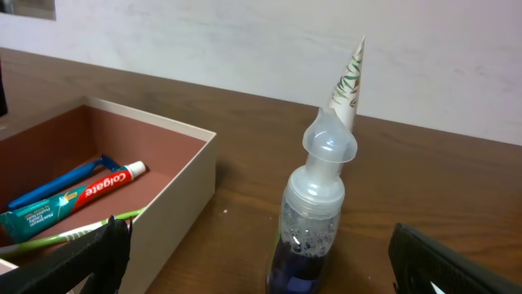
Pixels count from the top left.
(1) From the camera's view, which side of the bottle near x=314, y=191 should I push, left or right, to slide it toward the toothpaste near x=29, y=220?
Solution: right
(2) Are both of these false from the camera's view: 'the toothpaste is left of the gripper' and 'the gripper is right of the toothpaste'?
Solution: no
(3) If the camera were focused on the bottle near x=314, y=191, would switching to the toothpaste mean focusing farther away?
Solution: yes
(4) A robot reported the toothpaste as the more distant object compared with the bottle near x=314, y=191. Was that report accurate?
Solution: yes
